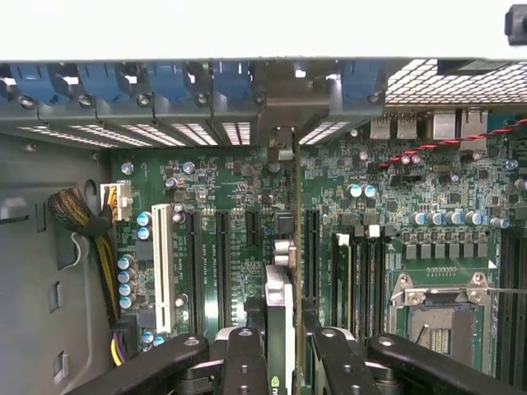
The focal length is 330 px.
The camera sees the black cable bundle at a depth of 15.4 centimetres.
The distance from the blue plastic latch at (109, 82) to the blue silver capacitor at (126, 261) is 14.8 centimetres.
